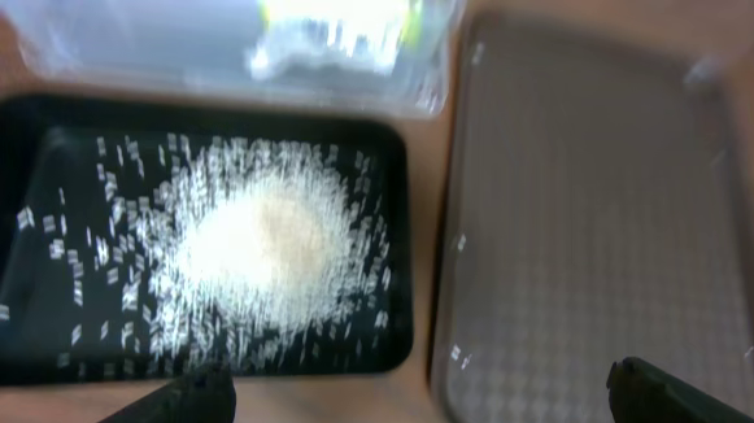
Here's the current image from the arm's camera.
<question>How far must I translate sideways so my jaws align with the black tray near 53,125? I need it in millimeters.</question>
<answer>261 millimeters left.</answer>
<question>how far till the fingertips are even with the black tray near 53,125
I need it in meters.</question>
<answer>0.231 meters.</answer>
